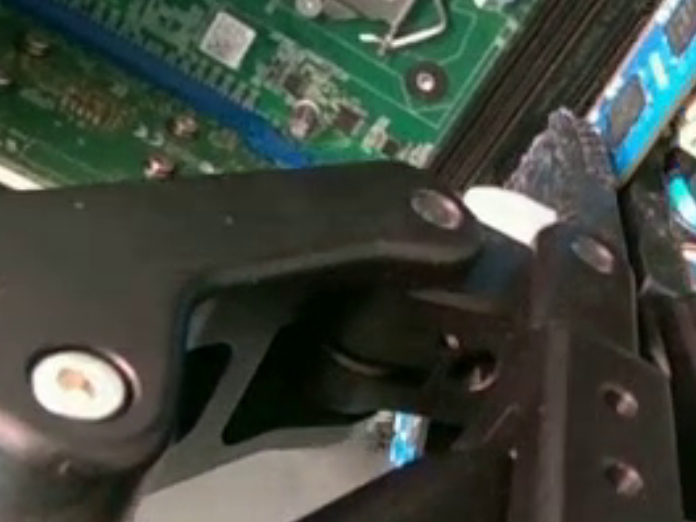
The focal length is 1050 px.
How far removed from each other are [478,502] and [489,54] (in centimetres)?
21.3

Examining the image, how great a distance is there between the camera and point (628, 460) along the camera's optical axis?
0.086m

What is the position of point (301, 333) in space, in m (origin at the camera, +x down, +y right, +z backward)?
(0.008, -0.004, -0.110)

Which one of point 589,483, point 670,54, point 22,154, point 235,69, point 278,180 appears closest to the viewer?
point 589,483

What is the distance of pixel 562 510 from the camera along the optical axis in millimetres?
78

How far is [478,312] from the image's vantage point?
11.2cm

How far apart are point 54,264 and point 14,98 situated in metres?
0.177

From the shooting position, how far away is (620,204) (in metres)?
0.146

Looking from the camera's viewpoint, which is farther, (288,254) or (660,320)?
(660,320)

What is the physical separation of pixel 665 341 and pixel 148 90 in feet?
0.636

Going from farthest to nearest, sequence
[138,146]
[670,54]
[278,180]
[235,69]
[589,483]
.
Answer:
[235,69], [138,146], [670,54], [278,180], [589,483]

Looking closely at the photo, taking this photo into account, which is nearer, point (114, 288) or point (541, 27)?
point (114, 288)

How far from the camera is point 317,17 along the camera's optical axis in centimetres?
28.3

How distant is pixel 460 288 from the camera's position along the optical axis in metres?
0.113

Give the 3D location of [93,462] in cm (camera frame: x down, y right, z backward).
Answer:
(1.4, -1.7, -7.3)

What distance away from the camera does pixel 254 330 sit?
0.101 m

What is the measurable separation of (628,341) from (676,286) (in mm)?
24

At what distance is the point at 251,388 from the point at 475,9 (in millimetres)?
189

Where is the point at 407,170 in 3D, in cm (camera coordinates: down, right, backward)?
(-1.0, 0.7, -12.1)

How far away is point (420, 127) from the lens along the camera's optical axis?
296mm

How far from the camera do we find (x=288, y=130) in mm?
298

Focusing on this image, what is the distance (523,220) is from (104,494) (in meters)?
0.074

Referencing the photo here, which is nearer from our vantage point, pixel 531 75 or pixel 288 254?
pixel 288 254
